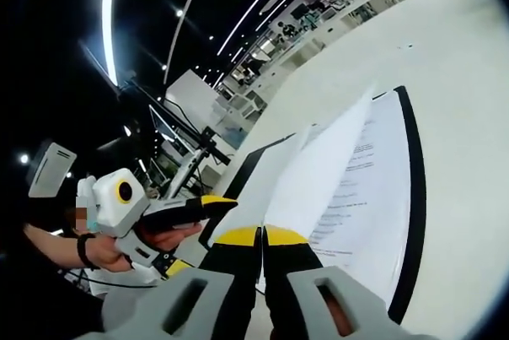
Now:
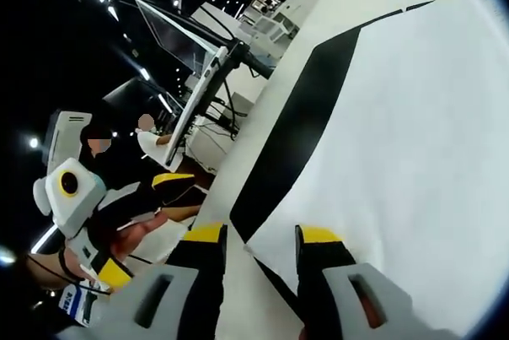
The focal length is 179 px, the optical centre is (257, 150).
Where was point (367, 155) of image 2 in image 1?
[241, 209]
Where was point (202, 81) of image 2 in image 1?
[187, 170]
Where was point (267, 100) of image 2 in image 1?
[222, 183]
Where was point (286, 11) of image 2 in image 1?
[257, 89]
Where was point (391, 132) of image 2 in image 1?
[248, 202]
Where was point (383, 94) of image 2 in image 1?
[252, 189]
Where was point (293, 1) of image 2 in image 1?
[264, 80]
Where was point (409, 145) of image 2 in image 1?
[250, 205]
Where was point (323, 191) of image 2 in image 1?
[229, 220]
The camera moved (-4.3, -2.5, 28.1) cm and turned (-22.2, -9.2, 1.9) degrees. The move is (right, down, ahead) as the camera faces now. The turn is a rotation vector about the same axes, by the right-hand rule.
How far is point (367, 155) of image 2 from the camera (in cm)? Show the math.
Same point in image 1: (241, 209)
Lens distortion: too large to triangulate
Depth ≈ 10.0 cm
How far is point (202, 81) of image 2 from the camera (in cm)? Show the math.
Same point in image 1: (187, 170)
Lens distortion: too large to triangulate
Depth ≈ 29.9 cm
